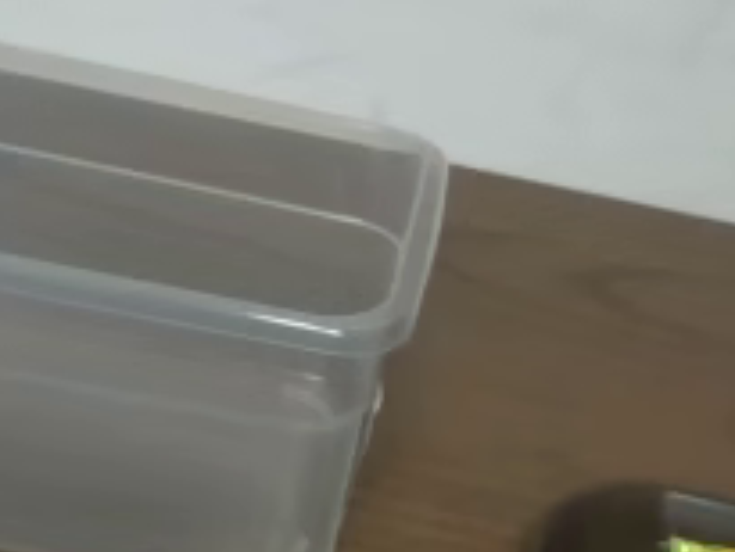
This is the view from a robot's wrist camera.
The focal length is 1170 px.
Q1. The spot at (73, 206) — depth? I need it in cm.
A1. It's roughly 41.2 cm from the lens.

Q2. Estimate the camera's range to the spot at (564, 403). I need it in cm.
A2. 44.3 cm.

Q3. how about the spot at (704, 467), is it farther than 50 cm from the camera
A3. No

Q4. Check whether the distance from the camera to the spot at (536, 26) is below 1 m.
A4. Yes

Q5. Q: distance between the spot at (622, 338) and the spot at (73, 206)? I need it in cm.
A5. My estimate is 23.1 cm.

